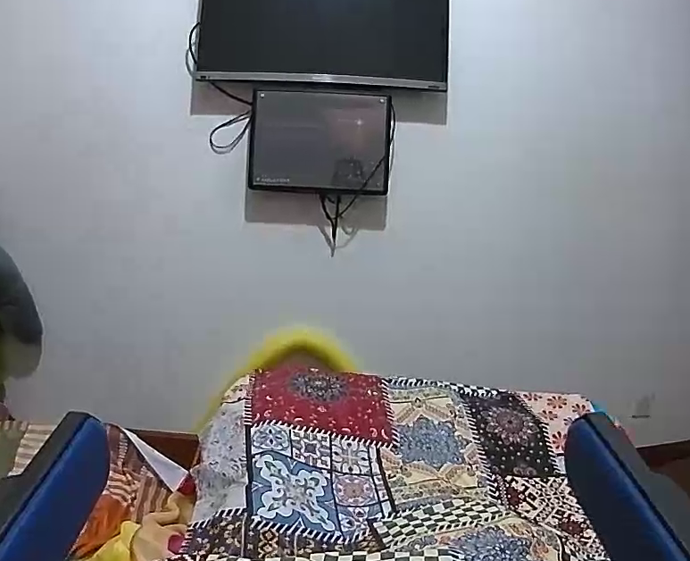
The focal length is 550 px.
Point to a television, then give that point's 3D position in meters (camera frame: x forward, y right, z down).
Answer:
[323, 13], at (1.446, -0.060, -0.763)

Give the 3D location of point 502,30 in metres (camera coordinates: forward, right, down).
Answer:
(1.542, 0.494, -0.776)

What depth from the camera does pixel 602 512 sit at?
3.87 inches

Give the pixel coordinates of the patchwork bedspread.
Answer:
(453, 491)

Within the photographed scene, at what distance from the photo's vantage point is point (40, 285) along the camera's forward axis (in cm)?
157.8

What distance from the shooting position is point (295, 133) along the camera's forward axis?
4.884 ft

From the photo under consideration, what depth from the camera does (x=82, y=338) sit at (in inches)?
63.74

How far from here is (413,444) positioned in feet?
2.868

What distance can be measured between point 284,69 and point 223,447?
1086 millimetres

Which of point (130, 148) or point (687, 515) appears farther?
point (130, 148)

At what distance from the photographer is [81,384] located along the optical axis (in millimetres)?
1646

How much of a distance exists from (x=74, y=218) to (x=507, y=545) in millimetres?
1516

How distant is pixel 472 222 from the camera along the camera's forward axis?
1635 millimetres

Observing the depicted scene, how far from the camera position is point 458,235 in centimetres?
164.0

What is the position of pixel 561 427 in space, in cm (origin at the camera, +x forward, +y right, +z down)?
(93.1, 39.7, 27.2)

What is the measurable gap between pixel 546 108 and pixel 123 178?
4.357ft

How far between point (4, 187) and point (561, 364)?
1.937 m

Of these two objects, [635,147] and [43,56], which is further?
[635,147]

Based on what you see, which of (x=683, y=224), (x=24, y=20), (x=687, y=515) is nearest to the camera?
(x=687, y=515)
